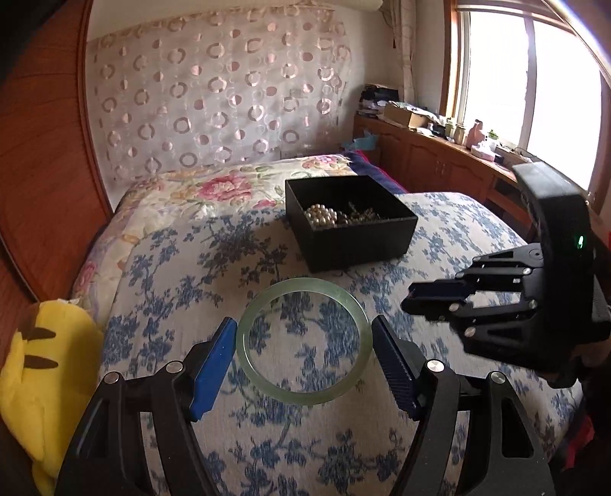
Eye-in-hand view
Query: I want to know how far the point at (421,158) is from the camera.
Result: 1.44 meters.
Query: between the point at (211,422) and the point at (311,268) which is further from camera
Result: The point at (311,268).
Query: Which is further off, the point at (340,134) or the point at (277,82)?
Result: The point at (340,134).
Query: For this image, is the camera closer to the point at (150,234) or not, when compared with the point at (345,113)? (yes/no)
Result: Yes.
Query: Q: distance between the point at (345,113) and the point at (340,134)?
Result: 0.22 meters.
